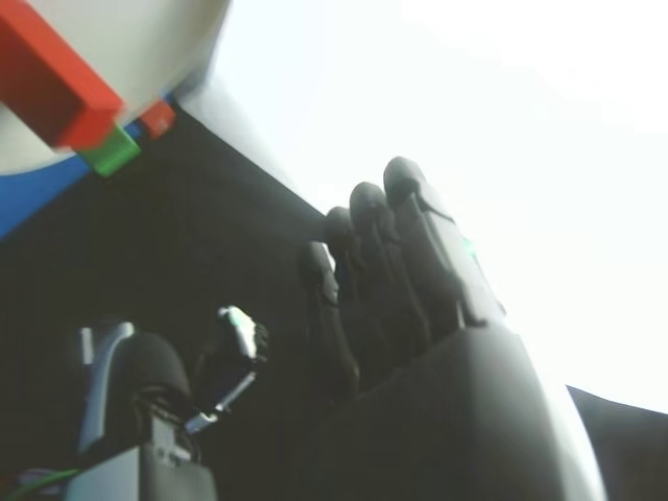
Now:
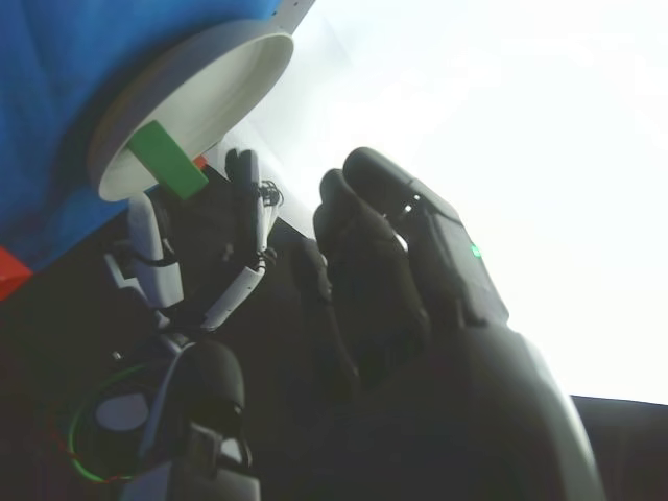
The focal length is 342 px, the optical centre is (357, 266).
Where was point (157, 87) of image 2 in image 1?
out of view
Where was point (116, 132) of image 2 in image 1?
out of view
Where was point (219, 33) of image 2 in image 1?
out of view
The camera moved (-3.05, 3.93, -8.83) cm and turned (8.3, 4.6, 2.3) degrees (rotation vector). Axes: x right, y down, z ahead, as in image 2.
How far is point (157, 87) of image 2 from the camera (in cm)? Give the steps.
Match in image 1: out of view, so can't triangulate
Depth ≈ 18.8 cm
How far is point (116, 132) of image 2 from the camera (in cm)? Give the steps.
Match in image 1: out of view, so can't triangulate
Depth ≈ 20.0 cm
